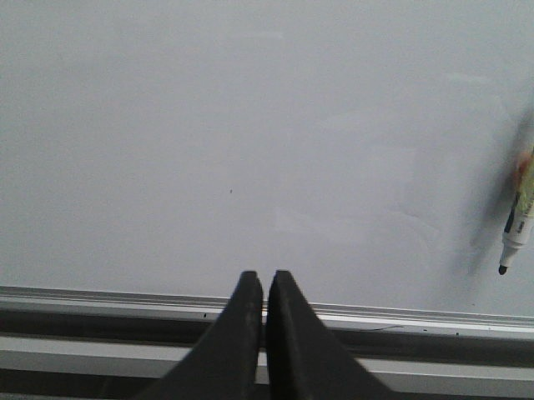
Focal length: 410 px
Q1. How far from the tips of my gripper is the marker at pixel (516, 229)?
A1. About 21.8cm.

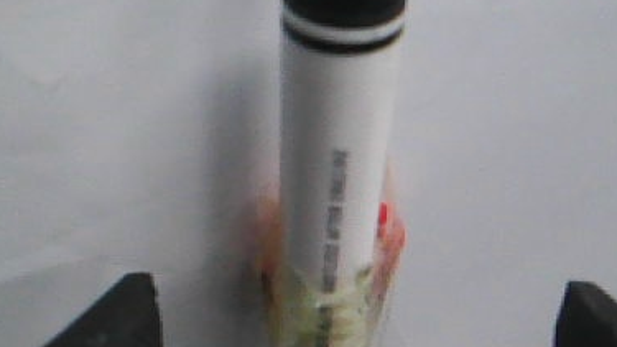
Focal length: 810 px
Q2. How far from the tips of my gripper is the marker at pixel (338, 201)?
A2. About 2.0cm.

